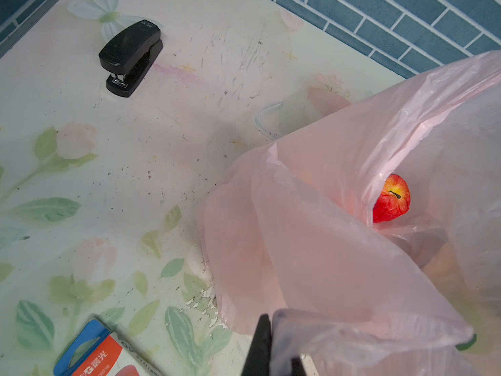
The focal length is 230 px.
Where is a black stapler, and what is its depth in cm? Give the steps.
Location: (132, 57)
Endpoints: (106, 87), (151, 22)
Size in the image = sqrt((151 - 106)**2 + (87 - 22)**2) = 79 px
True size ~ 10.4 cm
Distance from the camera = focal length * true size / size in the image = 230 * 10.4 / 79 = 30.3 cm
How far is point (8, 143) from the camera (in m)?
0.249
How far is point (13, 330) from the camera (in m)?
0.205
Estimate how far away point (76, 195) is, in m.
0.254
